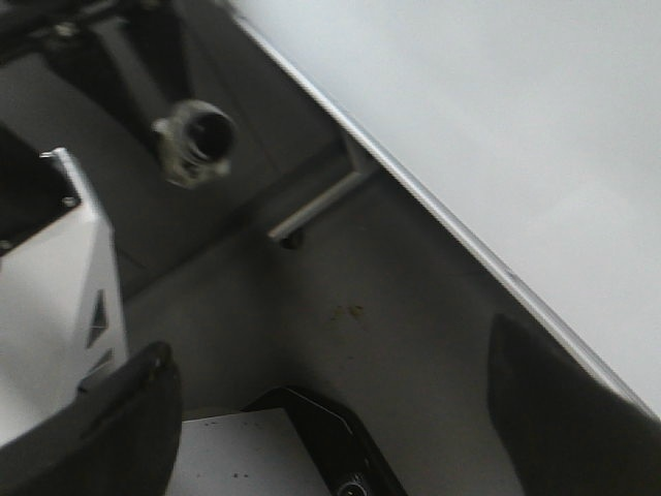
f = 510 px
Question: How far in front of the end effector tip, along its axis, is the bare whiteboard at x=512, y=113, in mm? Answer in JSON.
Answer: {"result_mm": 298}

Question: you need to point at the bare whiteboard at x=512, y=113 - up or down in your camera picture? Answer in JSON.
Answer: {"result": "up"}

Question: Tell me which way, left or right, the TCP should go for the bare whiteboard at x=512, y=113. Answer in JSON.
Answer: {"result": "right"}

